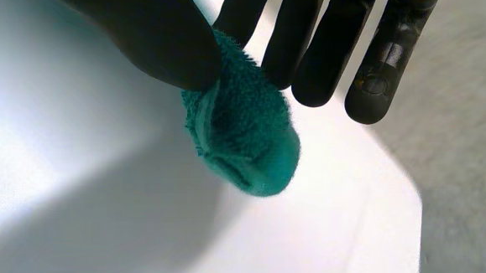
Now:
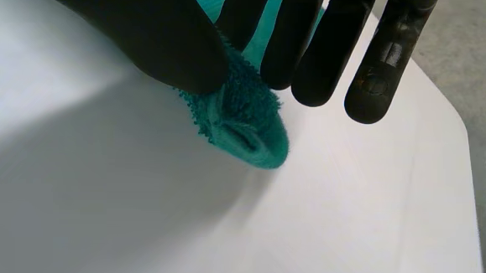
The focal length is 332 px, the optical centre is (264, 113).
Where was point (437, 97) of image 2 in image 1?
[393, 171]
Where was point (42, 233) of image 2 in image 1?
out of view
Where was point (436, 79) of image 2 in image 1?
[394, 152]
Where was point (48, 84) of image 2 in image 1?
out of view
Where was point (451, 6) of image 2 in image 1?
[404, 87]
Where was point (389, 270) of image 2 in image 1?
out of view
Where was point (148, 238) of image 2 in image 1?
out of view
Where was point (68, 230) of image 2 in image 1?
out of view
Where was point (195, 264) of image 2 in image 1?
out of view
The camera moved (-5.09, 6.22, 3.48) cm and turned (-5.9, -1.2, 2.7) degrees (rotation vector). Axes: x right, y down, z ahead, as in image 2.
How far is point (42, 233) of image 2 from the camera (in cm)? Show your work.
In image 1: out of view, so can't triangulate
Estimated depth ≈ 13.7 cm
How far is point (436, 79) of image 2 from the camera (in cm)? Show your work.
In image 1: (394, 152)
Lens distortion: small
Corrected for the turn = (394, 152) rotated by (5.9, 1.2, -2.7) degrees = (402, 111)
Parallax in x = 402 − 436 = -34 px
Pixels from centre = 402 − 264 = 138 px
Depth = (focal length × move right − pixels from centre × move ahead) ÷ parallax = (332 × (-5.09) − 138 × 3.48) ÷ (-34) = (-1689.88 − 480.24) ÷ (-34) = -2170.12 ÷ (-34) = 63.8 cm
